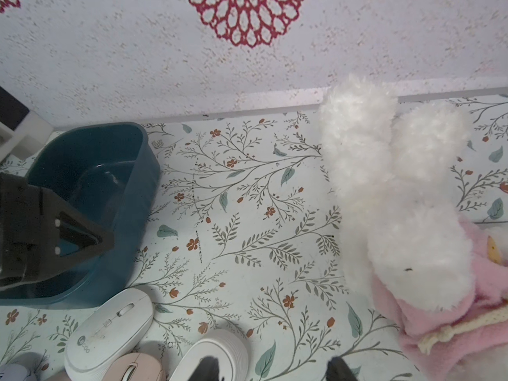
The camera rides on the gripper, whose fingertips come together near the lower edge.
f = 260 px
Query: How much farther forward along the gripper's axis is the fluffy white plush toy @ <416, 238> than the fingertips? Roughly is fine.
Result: 5 centimetres.
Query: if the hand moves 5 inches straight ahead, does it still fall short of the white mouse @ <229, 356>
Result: No.
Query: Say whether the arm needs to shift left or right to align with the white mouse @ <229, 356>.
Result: Left.
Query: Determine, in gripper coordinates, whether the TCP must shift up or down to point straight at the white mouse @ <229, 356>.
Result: Down.
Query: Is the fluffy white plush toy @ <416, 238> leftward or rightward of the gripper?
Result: Right.
